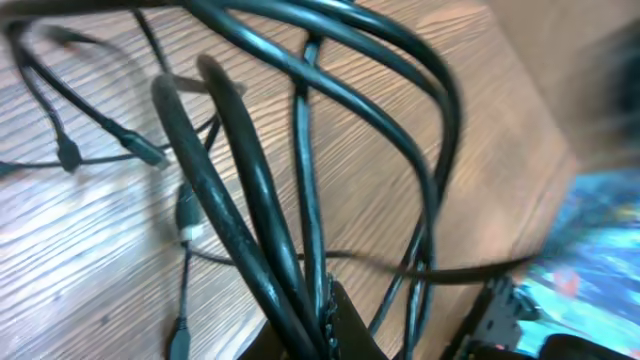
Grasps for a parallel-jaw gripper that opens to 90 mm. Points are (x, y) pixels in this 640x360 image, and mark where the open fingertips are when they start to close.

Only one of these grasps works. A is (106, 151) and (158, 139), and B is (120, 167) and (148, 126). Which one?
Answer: B

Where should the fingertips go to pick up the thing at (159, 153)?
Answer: [[118, 164], [147, 127]]

